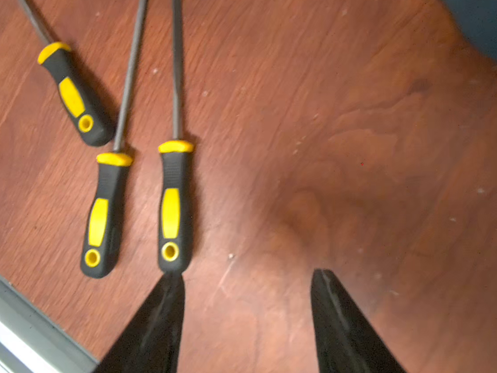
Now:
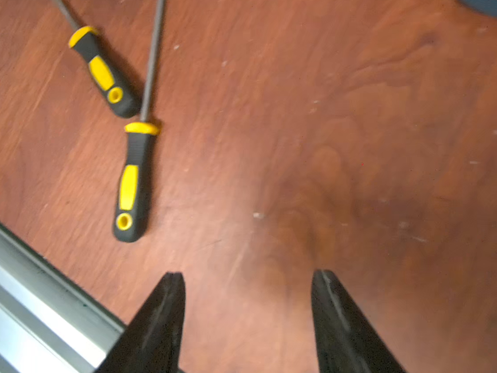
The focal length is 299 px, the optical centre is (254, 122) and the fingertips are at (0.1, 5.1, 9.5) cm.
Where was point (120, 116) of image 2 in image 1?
[91, 145]
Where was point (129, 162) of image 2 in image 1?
[100, 195]
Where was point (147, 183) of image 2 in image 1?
[118, 217]
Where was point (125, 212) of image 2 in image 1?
[93, 248]
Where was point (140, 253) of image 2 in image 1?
[109, 286]
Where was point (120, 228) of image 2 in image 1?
[89, 265]
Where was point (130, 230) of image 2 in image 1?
[99, 267]
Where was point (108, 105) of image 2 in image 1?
[78, 133]
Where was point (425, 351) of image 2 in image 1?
out of view
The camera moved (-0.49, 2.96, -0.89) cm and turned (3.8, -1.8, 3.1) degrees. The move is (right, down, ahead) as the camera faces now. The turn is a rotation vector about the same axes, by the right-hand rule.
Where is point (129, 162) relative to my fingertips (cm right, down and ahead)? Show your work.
Same point in image 1: (100, 195)
Lens distortion: small
Without the rotation = (100, 195) rotated by (-3.8, 1.8, -3.1) degrees = (114, 223)
Disparity in y = 223 - 162 = 61 px
Pixels from centre = 223 - 122 = 101 px
Depth = (focal length · move down - pixels from centre · move ahead) / disparity = (299 · 2.96 - 101 · (-0.89)) / 61 = (885.04 - (-89.89)) / 61 = 974.93 / 61 = 16.0 cm
Right of the camera = (x - centre x) · depth / focal length = (129 - 254) · 16.0 / 299 = -6.7 cm
Down from the camera = (y - centre y) · depth / focal length = (162 - 122) · 16.0 / 299 = 2.1 cm
Offset = (right, down, depth) - fingertips = (-6.7, 2.1, 16.0) - (0.1, 5.1, 9.5) = (-6.8, -3.0, 6.5) cm
Is that point where the fingertips would close? no
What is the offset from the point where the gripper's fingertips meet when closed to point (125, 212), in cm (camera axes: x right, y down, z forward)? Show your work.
Same point in image 1: (93, 248)
Lens distortion: small
Without the rotation = (93, 248) rotated by (-3.8, 1.8, -3.1) degrees = (108, 278)
Disparity in y = 278 - 212 = 66 px
Pixels from centre = 278 - 122 = 156 px
Depth = (focal length · move down - pixels from centre · move ahead) / disparity = (299 · 2.96 - 156 · (-0.89)) / 66 = (885.04 - (-138.84)) / 66 = 1023.88 / 66 = 15.5 cm
Right of the camera ≈ -6.7 cm
Down from the camera ≈ 4.3 cm
Offset = (right, down, depth) - fingertips = (-6.7, 4.3, 15.5) - (0.1, 5.1, 9.5) = (-6.8, -0.8, 6.0) cm
Is that point where the fingertips would close? no
